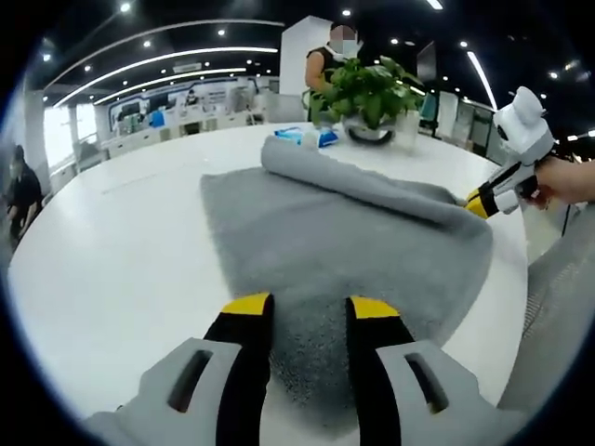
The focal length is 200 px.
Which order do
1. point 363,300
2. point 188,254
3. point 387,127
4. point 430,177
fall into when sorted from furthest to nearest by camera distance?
point 387,127 → point 430,177 → point 188,254 → point 363,300

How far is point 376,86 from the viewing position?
44.6 centimetres

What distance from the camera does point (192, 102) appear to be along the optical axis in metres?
3.94

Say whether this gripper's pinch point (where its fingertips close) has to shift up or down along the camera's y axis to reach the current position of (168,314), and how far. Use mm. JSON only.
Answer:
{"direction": "down", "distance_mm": 22}

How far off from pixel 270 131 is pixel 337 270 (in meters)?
0.76

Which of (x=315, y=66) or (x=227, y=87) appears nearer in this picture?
(x=315, y=66)

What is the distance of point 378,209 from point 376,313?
0.482ft

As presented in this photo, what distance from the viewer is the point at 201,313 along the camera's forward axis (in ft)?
0.37

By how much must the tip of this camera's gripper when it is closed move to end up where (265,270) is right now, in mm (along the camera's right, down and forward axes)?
(-28, -8, 21)

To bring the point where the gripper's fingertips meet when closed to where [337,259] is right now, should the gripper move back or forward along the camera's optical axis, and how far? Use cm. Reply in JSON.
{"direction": "forward", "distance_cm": 3.1}

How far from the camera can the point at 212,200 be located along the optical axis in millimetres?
244

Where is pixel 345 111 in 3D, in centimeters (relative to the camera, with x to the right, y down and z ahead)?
(11.5, -30.3, 51.1)

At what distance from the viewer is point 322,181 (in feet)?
0.82

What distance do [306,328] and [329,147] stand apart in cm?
49.5

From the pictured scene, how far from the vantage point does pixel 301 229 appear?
18.9cm

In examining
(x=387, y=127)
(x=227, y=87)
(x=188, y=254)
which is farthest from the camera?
(x=227, y=87)

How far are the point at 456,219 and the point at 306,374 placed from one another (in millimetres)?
209

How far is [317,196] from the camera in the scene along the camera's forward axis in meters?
0.24

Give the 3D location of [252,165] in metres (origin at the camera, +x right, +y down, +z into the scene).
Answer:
(-0.106, -0.099, 0.375)

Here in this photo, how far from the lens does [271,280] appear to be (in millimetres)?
137

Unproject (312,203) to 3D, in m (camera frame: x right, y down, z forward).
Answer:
(0.008, -0.015, 0.230)

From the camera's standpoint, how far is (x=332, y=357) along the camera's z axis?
0.09 m

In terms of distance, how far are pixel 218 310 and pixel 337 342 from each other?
0.08m

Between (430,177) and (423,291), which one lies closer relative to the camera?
(423,291)

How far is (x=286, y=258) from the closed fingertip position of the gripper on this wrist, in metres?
0.04

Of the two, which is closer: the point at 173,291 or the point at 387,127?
the point at 173,291

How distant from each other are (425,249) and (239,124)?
9.182 ft
